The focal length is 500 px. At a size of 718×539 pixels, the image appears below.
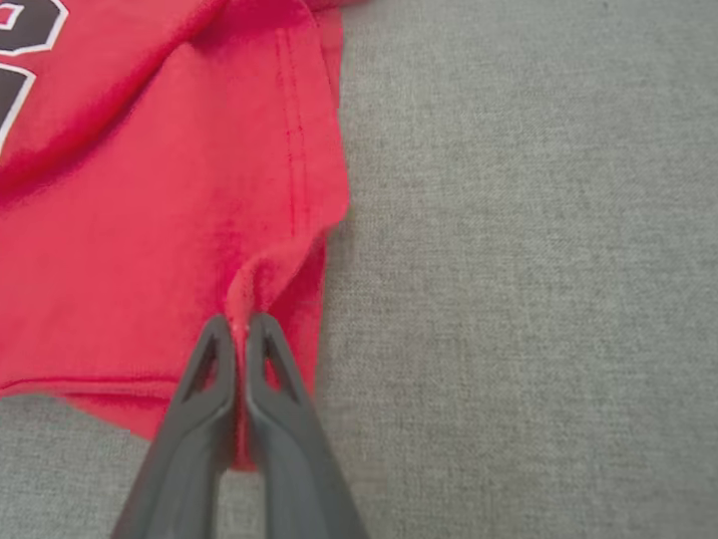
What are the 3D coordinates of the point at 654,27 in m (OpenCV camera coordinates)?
(0.099, -0.082, 0.193)

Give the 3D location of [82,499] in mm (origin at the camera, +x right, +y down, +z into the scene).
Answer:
(-74, 62, 116)

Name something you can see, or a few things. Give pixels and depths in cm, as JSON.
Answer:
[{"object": "garment", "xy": [39, 248], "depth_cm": 14.7}]

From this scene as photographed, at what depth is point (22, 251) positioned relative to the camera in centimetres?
14.6

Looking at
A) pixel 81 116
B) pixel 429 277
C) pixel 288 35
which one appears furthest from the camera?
pixel 288 35

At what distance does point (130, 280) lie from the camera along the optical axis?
138 mm

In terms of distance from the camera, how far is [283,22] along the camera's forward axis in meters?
0.199

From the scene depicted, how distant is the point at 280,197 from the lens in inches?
6.11

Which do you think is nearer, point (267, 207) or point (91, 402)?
point (91, 402)

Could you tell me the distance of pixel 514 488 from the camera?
4.58 inches

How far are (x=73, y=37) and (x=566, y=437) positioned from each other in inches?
8.28

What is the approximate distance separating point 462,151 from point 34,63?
0.511 ft

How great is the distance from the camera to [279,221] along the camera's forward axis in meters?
0.150

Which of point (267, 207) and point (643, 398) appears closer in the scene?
point (643, 398)

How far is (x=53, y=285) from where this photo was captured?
14.0 cm

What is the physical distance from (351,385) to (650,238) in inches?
3.43

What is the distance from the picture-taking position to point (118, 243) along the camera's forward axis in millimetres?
145

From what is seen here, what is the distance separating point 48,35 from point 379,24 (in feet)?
0.424
